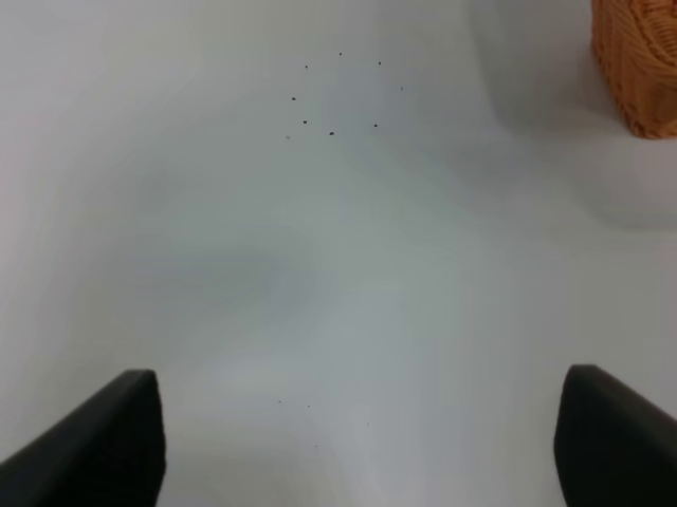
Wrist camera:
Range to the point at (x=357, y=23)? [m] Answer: 0.53 m
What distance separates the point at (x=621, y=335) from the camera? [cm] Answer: 39 cm
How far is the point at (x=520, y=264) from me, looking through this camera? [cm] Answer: 42 cm
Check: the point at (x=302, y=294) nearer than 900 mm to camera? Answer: Yep
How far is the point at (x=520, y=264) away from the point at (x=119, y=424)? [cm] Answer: 35 cm
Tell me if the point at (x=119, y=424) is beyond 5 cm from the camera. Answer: Yep
